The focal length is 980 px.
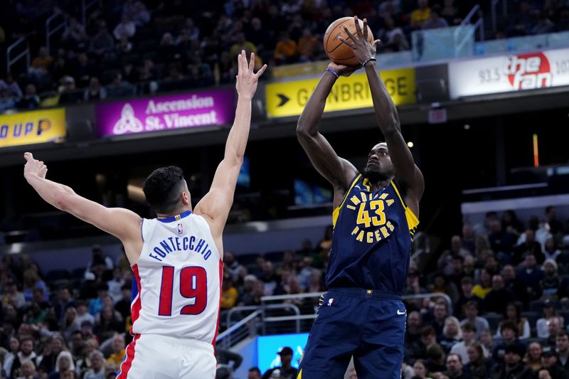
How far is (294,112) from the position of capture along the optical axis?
64.1ft

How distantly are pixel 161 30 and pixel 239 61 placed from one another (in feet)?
61.4

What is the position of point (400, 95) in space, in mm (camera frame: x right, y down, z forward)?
(2229, -1799, 18781)

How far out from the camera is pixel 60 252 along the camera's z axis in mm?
23938

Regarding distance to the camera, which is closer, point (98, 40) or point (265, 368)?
point (265, 368)

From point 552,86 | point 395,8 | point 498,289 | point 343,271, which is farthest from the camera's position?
point 395,8

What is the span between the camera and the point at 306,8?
22.6 metres

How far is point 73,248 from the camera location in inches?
942

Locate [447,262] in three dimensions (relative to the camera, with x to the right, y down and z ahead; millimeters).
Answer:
(2749, 1222, 16500)

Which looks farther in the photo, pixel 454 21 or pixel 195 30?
pixel 195 30

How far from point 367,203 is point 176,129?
48.7ft

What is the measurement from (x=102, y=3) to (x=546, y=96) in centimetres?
1305

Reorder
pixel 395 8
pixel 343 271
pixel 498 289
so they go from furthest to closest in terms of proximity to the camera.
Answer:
pixel 395 8, pixel 498 289, pixel 343 271

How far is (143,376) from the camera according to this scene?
5.18m

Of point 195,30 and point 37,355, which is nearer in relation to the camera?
point 37,355

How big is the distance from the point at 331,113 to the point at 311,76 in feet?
2.86

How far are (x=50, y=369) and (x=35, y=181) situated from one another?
32.9 feet

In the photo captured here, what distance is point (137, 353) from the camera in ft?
17.3

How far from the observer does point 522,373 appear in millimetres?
11727

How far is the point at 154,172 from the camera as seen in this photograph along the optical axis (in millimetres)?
5395

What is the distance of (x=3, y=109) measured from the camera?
21.5 m

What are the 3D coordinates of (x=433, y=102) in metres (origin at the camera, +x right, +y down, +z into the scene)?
(2.86, -1.68, 18.81)

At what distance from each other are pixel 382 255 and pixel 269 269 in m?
11.7
